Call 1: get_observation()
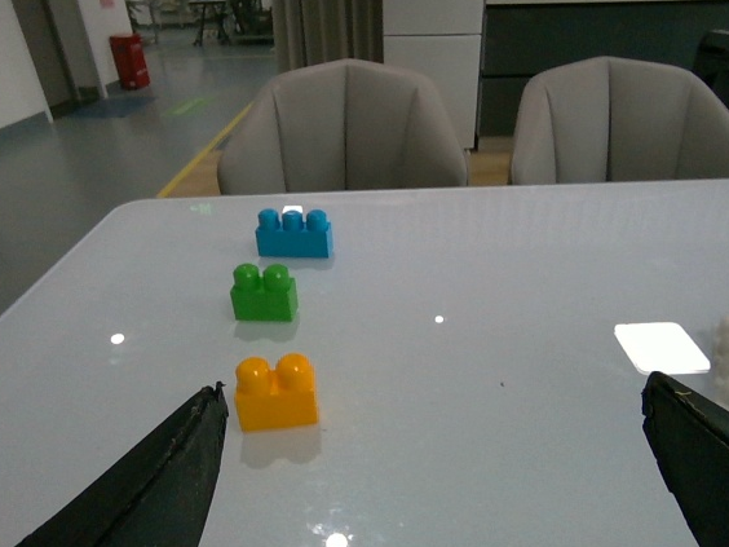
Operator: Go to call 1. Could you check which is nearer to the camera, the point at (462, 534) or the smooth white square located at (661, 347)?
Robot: The point at (462, 534).
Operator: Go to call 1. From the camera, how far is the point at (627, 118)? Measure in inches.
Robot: 42.3 inches.
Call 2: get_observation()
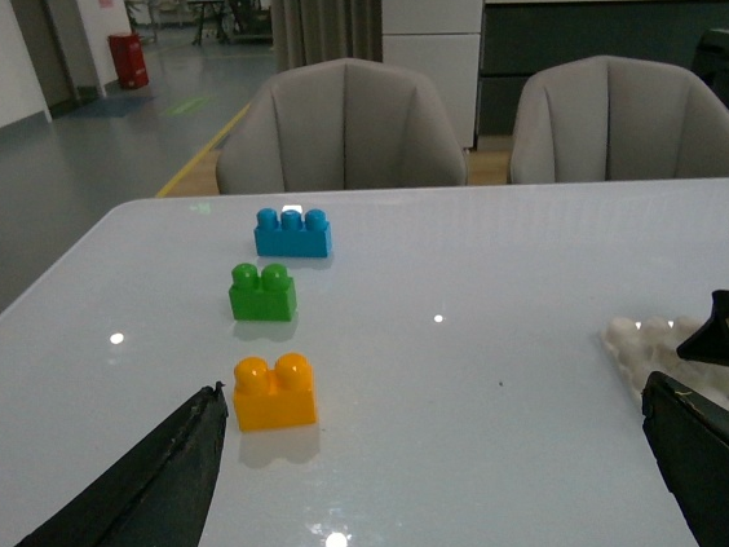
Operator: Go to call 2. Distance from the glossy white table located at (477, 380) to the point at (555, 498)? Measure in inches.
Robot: 5.0 inches.
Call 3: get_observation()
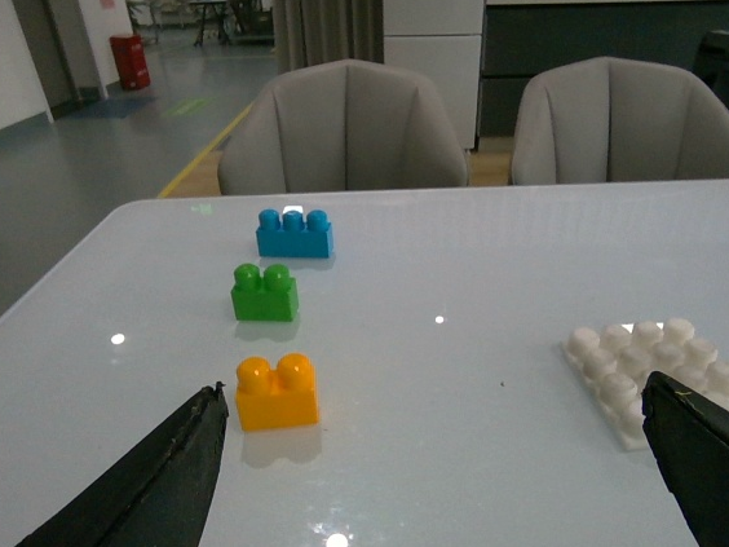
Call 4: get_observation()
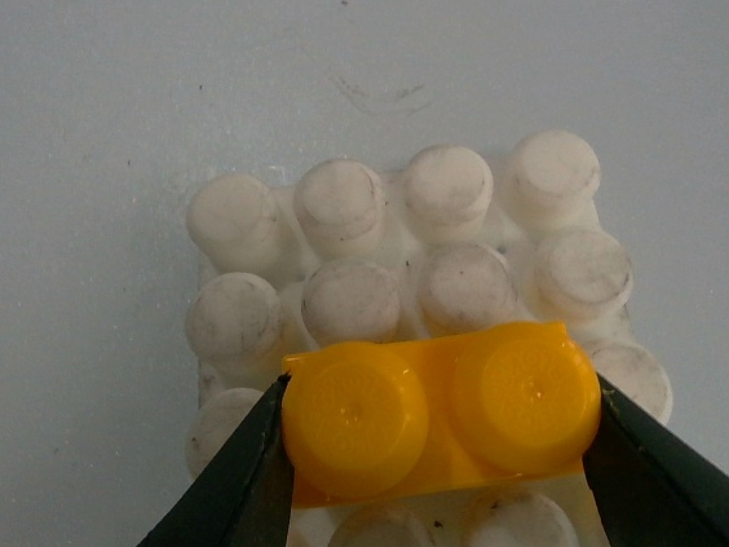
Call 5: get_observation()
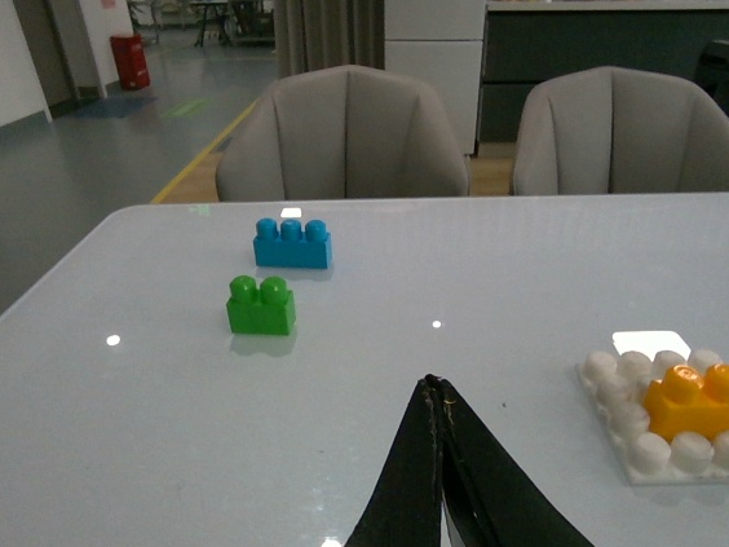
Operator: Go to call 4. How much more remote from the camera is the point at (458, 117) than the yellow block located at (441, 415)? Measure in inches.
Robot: 3.8 inches.
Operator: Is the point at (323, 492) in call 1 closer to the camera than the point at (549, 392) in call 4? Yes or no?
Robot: No.
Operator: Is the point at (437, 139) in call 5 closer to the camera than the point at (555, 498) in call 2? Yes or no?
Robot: No.
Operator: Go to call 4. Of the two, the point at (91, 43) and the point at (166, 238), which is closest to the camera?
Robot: The point at (166, 238).
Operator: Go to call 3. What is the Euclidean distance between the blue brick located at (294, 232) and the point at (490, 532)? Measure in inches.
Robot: 16.8 inches.
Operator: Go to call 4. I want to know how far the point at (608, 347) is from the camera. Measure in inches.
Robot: 4.6 inches.
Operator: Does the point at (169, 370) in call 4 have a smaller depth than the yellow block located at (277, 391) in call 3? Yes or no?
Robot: Yes.
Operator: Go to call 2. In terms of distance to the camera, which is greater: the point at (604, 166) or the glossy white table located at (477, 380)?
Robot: The point at (604, 166).
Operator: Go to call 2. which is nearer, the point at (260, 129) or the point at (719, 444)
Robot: The point at (719, 444).
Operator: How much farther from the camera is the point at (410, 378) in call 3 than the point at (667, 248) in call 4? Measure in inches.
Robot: 12.2 inches.
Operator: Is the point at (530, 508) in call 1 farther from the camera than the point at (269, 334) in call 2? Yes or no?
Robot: No.
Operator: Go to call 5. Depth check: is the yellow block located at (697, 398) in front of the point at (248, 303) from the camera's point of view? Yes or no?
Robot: Yes.
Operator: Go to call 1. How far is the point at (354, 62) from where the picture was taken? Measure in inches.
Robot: 39.7 inches.
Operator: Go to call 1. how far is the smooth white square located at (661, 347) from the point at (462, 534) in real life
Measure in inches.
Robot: 11.2 inches.
